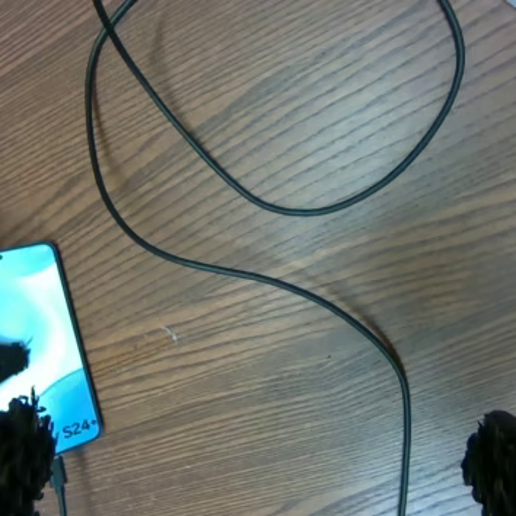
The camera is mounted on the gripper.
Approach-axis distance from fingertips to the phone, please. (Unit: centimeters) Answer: about 24.3 centimetres
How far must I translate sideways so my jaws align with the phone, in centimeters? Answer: left 20.4 centimetres
